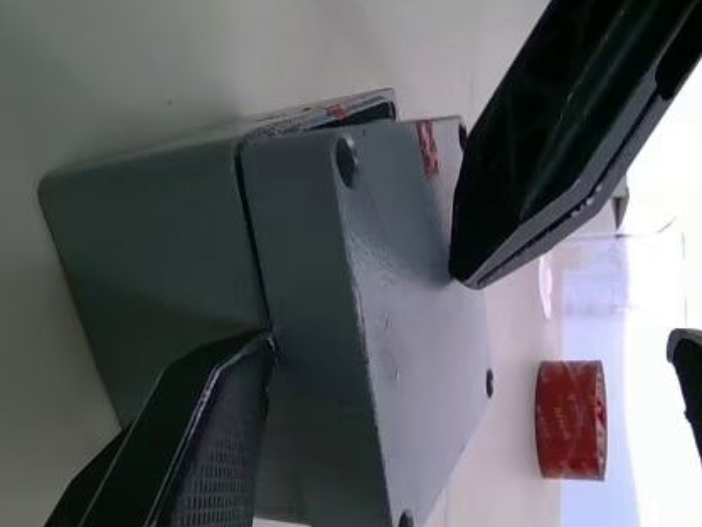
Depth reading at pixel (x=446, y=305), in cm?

about 14 cm

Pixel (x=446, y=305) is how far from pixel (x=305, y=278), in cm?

about 5 cm

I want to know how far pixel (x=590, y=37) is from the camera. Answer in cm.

about 11 cm

